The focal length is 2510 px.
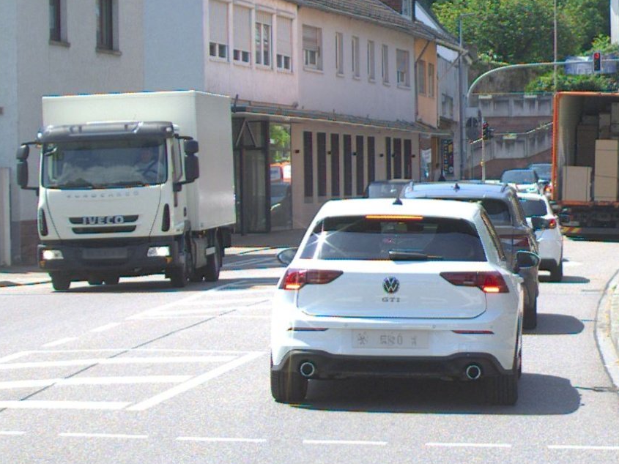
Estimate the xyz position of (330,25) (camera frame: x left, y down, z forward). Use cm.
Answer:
(-64, -636, 7771)

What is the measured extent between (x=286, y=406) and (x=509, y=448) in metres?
3.04

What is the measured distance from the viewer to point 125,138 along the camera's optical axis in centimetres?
3899

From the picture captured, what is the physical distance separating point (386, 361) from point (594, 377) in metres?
3.65

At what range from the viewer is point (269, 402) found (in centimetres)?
1740

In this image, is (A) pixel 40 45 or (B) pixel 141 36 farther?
(B) pixel 141 36

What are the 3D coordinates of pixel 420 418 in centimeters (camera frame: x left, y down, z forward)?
(-73, 122, 1650)

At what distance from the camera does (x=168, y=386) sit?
18.5 meters

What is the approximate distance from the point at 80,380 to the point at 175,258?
762 inches

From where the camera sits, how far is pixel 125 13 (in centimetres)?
5801

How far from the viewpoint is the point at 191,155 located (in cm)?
3867

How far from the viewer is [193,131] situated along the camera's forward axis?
38781 mm

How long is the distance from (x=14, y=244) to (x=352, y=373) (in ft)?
112

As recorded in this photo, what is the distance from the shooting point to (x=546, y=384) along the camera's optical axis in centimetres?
1958

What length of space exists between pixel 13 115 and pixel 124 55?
594 centimetres

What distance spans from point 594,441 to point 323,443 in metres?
1.65

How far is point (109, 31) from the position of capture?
56.1 metres

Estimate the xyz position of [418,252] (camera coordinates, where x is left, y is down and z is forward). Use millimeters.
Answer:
(-743, 138, 17039)

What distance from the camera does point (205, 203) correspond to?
3950cm
